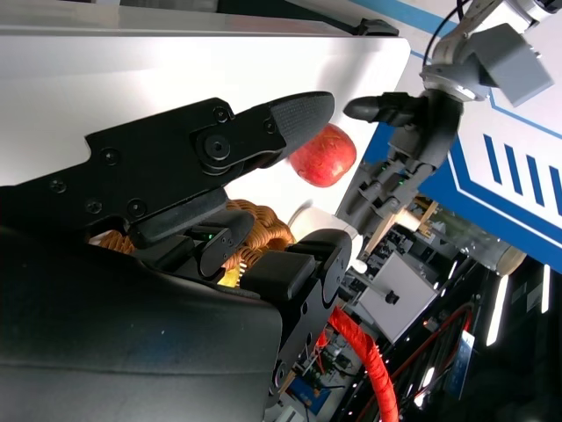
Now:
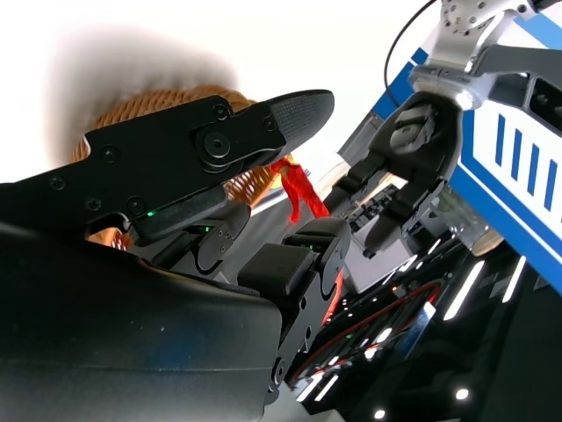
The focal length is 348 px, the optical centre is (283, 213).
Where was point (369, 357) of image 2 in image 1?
[419, 405]
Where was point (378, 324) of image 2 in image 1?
[419, 366]
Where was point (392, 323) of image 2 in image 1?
[434, 362]
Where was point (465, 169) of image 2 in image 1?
[466, 193]
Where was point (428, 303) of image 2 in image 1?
[464, 332]
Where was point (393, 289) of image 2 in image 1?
[424, 324]
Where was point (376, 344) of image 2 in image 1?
[423, 388]
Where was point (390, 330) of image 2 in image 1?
[433, 369]
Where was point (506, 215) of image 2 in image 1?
[522, 231]
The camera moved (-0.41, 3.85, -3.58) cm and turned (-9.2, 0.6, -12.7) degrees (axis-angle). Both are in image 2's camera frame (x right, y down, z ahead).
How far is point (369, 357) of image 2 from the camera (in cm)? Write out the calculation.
In image 1: (419, 405)
Lens distortion: small
Corrected for the turn = (419, 405) rotated by (9.2, -0.6, 12.7) degrees = (369, 359)
Disparity in y = 359 − 357 = 2 px, too small to triangulate
Depth by eye ≈ 474.6 cm
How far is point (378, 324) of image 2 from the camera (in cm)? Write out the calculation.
In image 1: (419, 366)
Lens distortion: small
Corrected for the turn = (419, 366) rotated by (9.2, -0.6, 12.7) degrees = (378, 327)
Disparity in y = 327 − 324 = 3 px, too small to triangulate
Depth by eye ≈ 540.2 cm
